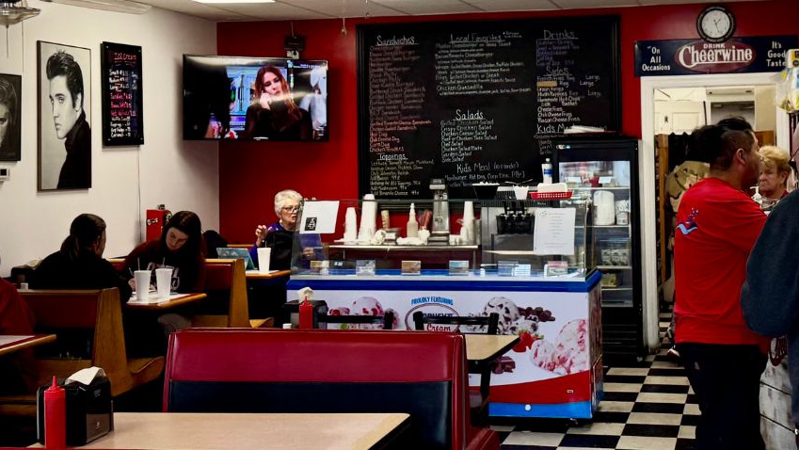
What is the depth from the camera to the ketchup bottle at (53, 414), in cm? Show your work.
Edge pixels: (54, 379), (55, 449)
Real size across the line of sight ≈ 15.0 cm
Size in pixels = √((55 − 54)² + (449 − 379)²) = 70 px
Focal length ≈ 1240 px
Distance = focal length × real size / size in pixels = 1240 × 15.0 / 70 = 265.7 cm
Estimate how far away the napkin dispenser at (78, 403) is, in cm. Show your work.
Edge pixels: (81, 369), (81, 446)
Real size across the line of sight ≈ 16.8 cm
Size in pixels = 446 − 369 = 77 px
Distance = focal length × real size / size in pixels = 1240 × 16.8 / 77 = 270.5 cm
